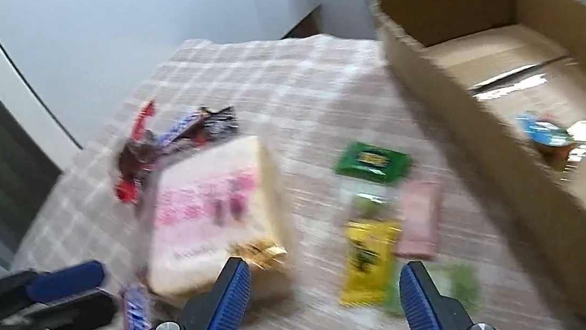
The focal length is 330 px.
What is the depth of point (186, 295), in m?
0.149
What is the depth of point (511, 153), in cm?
12.5
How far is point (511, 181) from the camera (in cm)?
14.1
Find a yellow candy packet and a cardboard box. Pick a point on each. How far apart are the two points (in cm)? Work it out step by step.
Yellow candy packet: pixel (372, 239), depth ~ 16.8 cm
Cardboard box: pixel (544, 50), depth ~ 22.8 cm
Gap across the image ~ 22.6 cm
Depth gap = 22.8 - 16.8 = 6.0 cm
Distance = sqrt(gap across the image**2 + depth gap**2) = sqrt(22.6**2 + 6.0**2) = 23.4 cm
